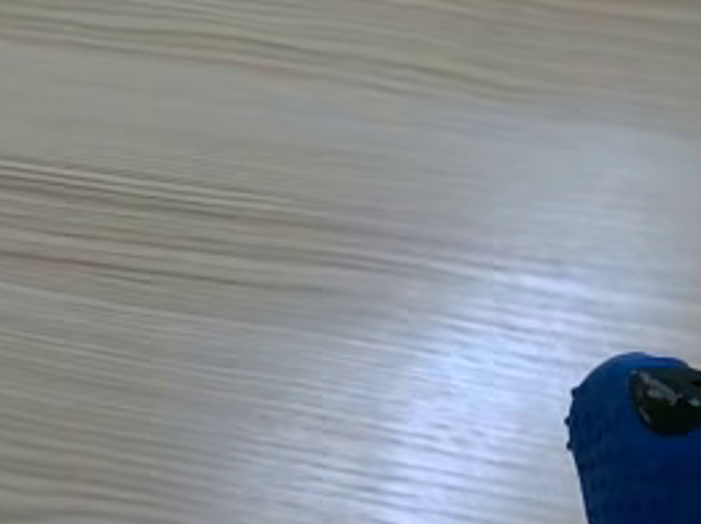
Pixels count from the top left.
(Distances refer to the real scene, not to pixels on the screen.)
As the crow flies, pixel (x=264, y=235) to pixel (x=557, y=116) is 4.4 in.
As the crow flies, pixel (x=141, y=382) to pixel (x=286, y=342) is 1.8 in.
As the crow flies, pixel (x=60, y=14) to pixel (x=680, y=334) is 9.4 in.
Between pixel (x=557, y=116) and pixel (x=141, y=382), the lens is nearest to pixel (x=141, y=382).
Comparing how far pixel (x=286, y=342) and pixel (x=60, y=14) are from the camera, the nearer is pixel (x=286, y=342).
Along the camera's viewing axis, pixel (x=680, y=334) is 13.0 in out.
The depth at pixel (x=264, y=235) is 13.3 in.
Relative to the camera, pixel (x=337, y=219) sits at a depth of 13.5 in.
